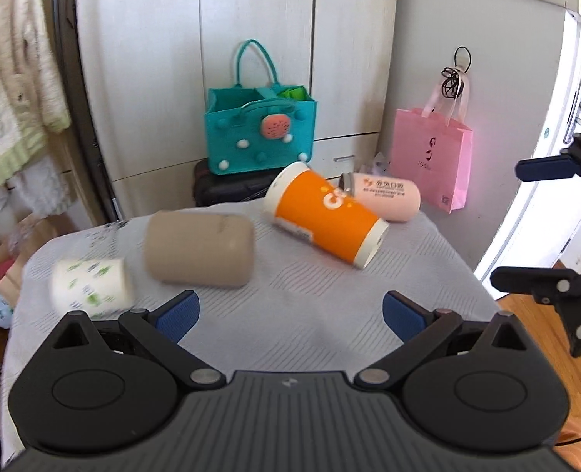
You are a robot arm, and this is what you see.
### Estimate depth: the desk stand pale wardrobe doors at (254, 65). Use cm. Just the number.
75.0

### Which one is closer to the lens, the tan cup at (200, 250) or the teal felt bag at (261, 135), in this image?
tan cup

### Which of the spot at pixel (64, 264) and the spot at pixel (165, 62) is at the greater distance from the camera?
spot at pixel (165, 62)

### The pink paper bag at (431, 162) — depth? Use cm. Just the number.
81.0

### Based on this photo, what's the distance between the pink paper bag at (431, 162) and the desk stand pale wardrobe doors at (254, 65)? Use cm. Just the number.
62.1

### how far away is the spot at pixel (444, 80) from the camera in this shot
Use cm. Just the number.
69.0

